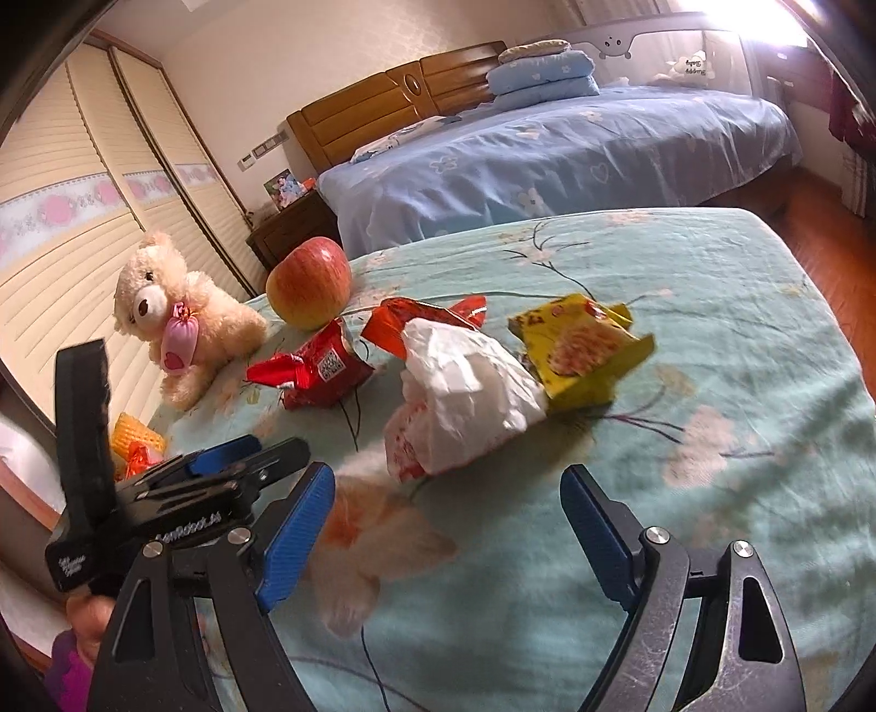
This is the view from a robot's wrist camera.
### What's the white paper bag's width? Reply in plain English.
The white paper bag: about 52 mm.

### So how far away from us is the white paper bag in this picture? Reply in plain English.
I'd say 109 mm.

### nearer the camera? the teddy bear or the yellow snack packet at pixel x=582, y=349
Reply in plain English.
The yellow snack packet is in front.

